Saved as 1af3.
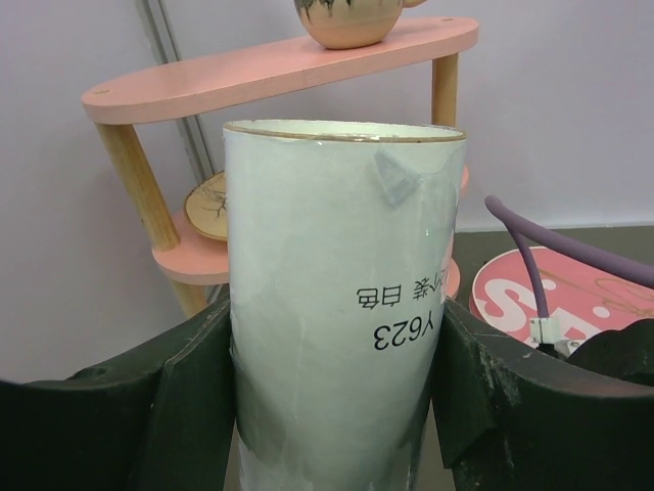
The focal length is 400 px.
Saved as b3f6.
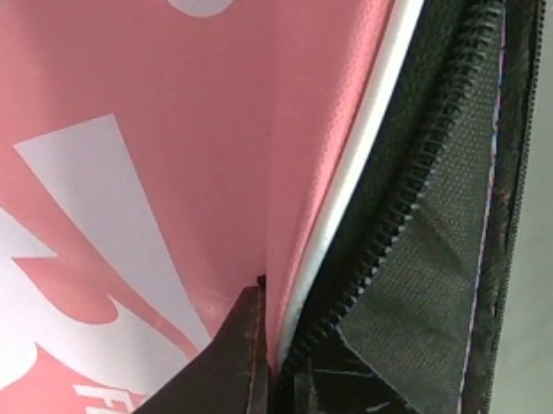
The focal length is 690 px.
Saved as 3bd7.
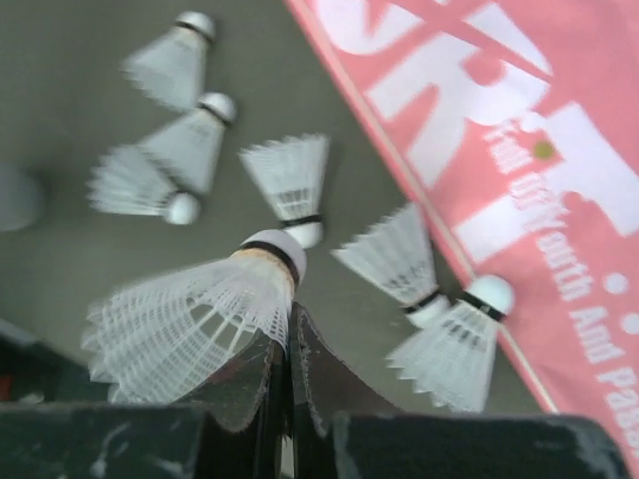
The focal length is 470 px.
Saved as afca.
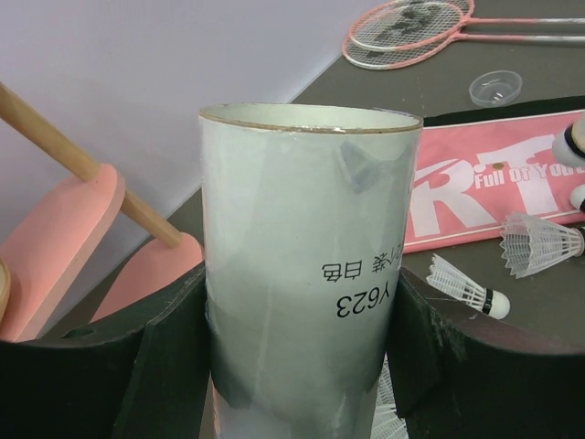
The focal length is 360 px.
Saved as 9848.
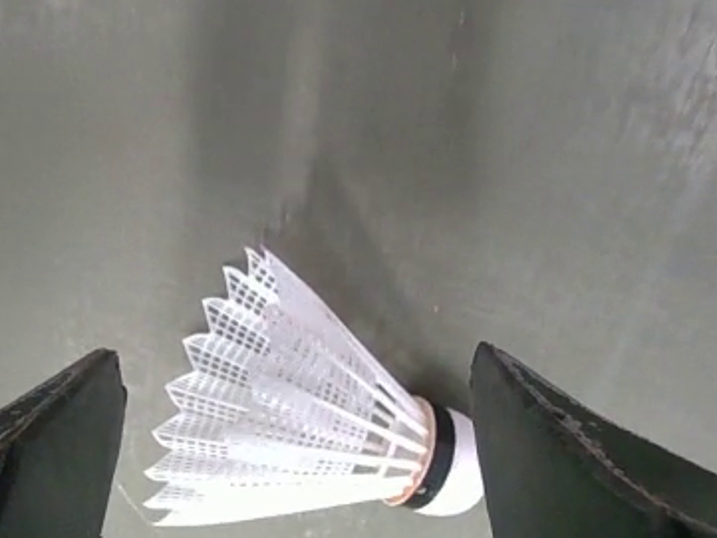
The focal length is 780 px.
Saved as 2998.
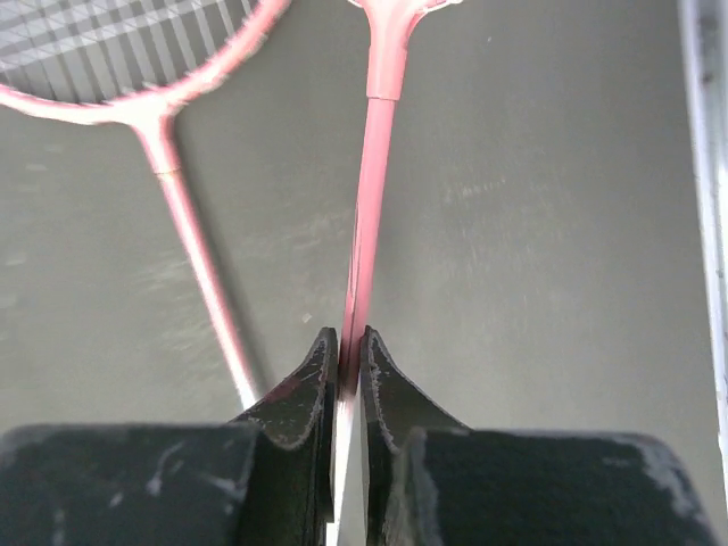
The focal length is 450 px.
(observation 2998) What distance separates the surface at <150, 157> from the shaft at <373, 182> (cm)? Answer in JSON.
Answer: {"result_cm": 12.4}
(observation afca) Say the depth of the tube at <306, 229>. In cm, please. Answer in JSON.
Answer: {"result_cm": 8.0}
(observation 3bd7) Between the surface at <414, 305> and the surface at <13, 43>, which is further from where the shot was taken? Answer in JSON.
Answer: {"result": "surface at <13, 43>"}
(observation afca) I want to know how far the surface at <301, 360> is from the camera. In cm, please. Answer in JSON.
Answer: {"result_cm": 9.4}
